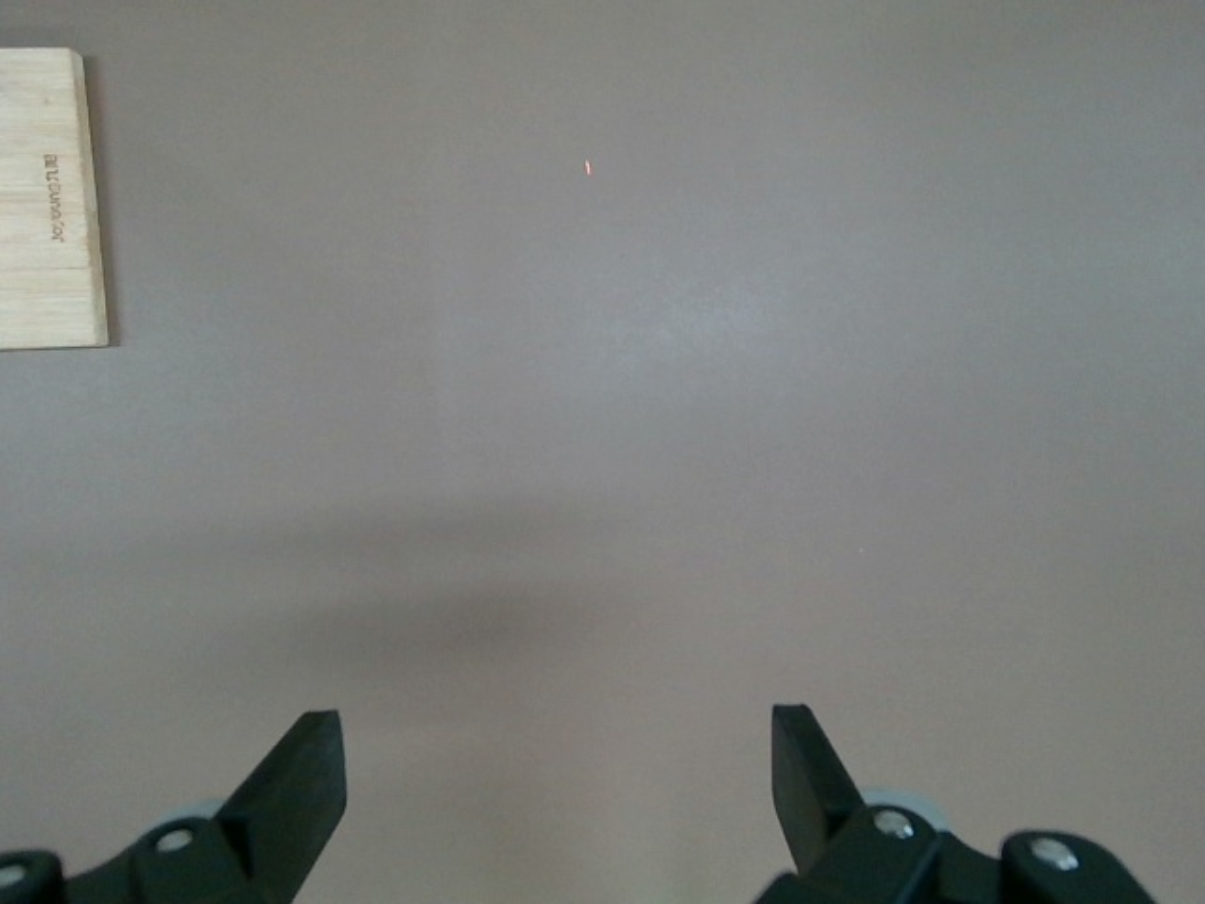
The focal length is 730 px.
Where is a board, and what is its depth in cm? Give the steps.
Pixel: (51, 274)
Edges: (54, 49), (54, 347)
Size in pixels = 347 − 49 = 298 px
Real size ≈ 23.6 cm
Depth = focal length × real size / size in pixels = 730 × 23.6 / 298 = 57.8 cm
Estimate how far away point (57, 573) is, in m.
0.631
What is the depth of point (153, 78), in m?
0.599
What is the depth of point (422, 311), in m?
0.622
